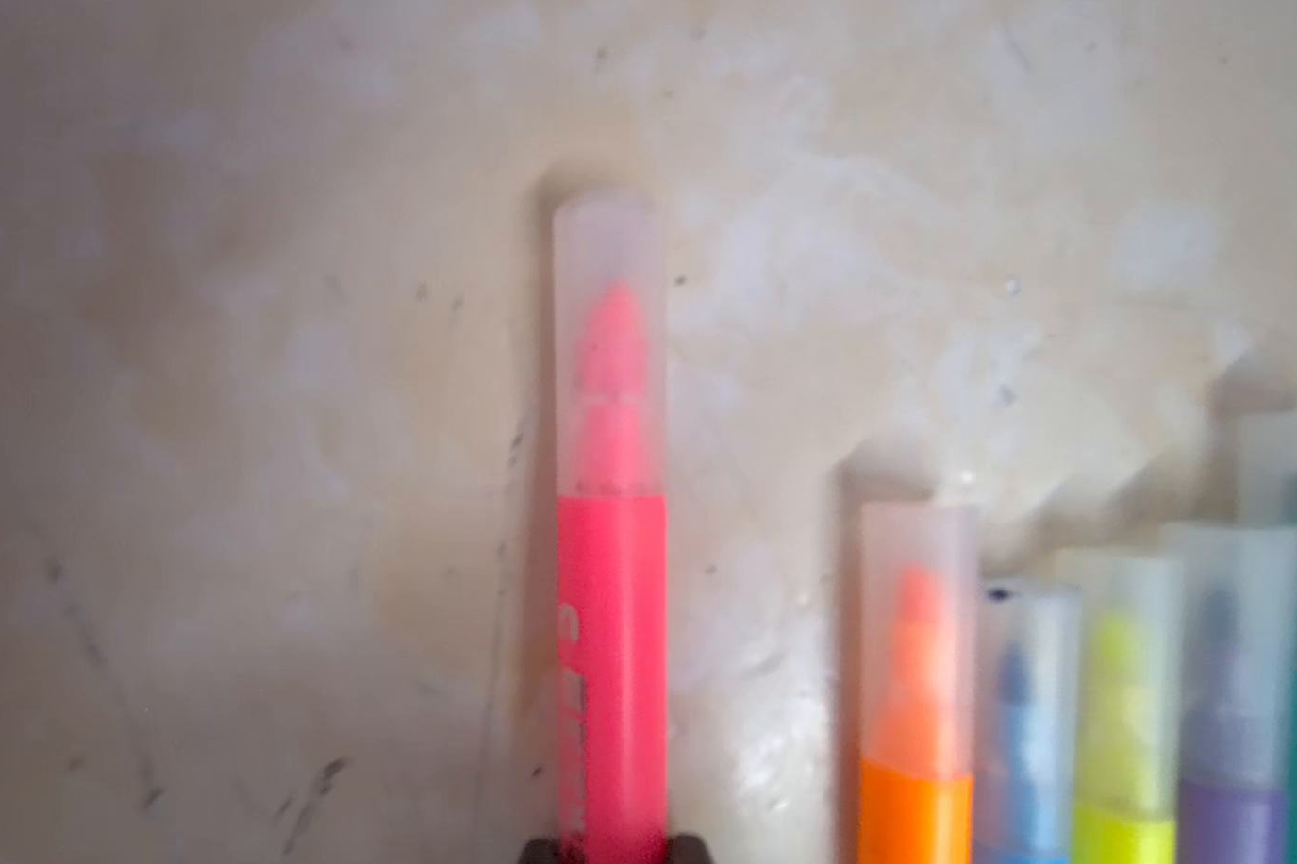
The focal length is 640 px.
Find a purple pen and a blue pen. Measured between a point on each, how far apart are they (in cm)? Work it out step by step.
Purple pen: pixel (1237, 562), depth ~ 9.3 cm
Blue pen: pixel (1029, 633), depth ~ 9.3 cm
Gap across the image ~ 3.2 cm
Depth gap = 9.3 - 9.3 = 0.0 cm
Total distance = sqrt(gap across the image**2 + depth gap**2) = sqrt(3.2**2 + 0.0**2) = 3.2 cm
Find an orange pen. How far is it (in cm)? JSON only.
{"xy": [916, 539], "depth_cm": 9.2}
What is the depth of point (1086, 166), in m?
0.096
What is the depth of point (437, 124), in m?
0.089
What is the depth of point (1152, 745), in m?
0.093
